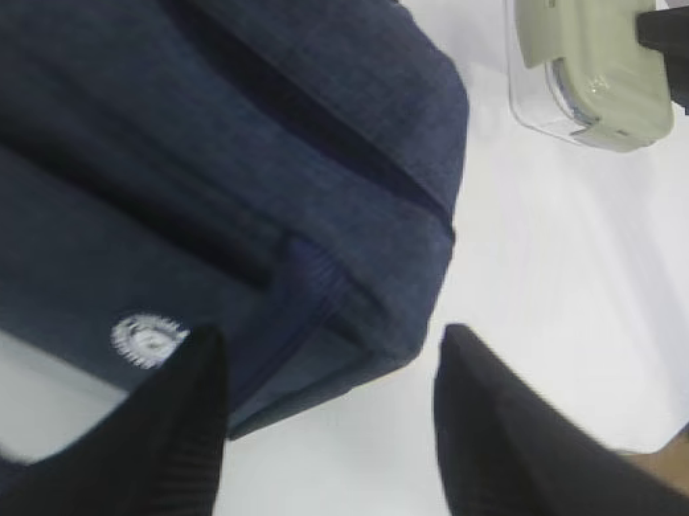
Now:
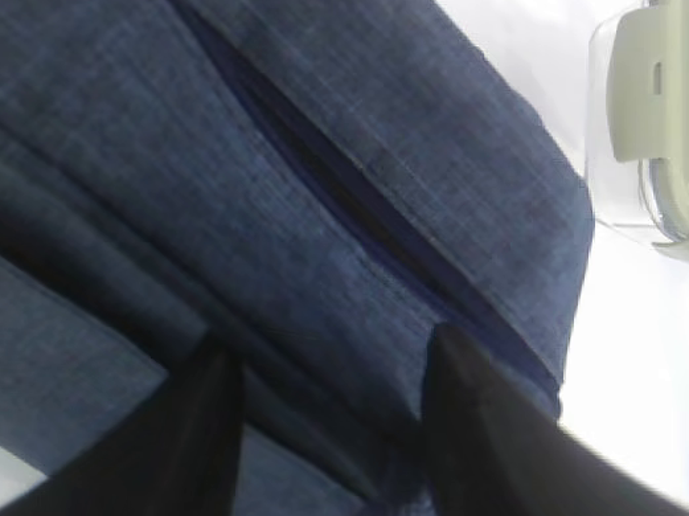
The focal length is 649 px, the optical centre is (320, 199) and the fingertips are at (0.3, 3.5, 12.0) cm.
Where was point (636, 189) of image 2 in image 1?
[547, 90]
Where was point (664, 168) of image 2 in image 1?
[564, 66]
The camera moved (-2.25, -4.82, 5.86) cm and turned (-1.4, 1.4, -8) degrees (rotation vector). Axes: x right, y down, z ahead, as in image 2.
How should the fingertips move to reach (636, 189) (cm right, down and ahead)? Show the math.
Match in image 1: (547, 90)
Lens distortion: small
Corrected for the turn = (547, 90) rotated by (1.4, -1.4, 8) degrees = (544, 106)
Shift in x = 544 - 636 = -92 px
Pixels from centre = 544 - 320 = 224 px
Depth = (focal length · move right - pixels from centre · move ahead) / shift = (649 · (-2.25) - 224 · 5.86) / (-92) = (-1460.25 - 1312.64) / (-92) = -2772.89 / (-92) = 30.1 cm
Right of the camera ≈ 14.5 cm
Down from the camera ≈ -0.4 cm
Offset = (right, down, depth) - fingertips = (14.5, -0.4, 30.1) - (0.3, 3.5, 12.0) = (14.2, -3.9, 18.1) cm
If I closed now, would that point be between the fingertips? no
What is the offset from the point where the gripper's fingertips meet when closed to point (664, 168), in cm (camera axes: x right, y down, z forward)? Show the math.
Match in image 1: (564, 66)
Lens distortion: small
Corrected for the turn = (564, 66) rotated by (1.4, -1.4, 8) degrees = (564, 85)
Shift in x = 564 - 664 = -100 px
Pixels from centre = 564 - 320 = 244 px
Depth = (focal length · move right - pixels from centre · move ahead) / shift = (649 · (-2.25) - 244 · 5.86) / (-100) = (-1460.25 - 1429.84) / (-100) = -2890.09 / (-100) = 28.9 cm
Right of the camera = (x - centre x) · depth / focal length = (664 - 320) · 28.9 / 649 = 15.3 cm
Down from the camera = (y - centre y) · depth / focal length = (168 - 199) · 28.9 / 649 = -1.4 cm
Offset = (right, down, depth) - fingertips = (15.3, -1.4, 28.9) - (0.3, 3.5, 12.0) = (15.0, -4.9, 16.9) cm
If I closed now, would that point be between the fingertips? no
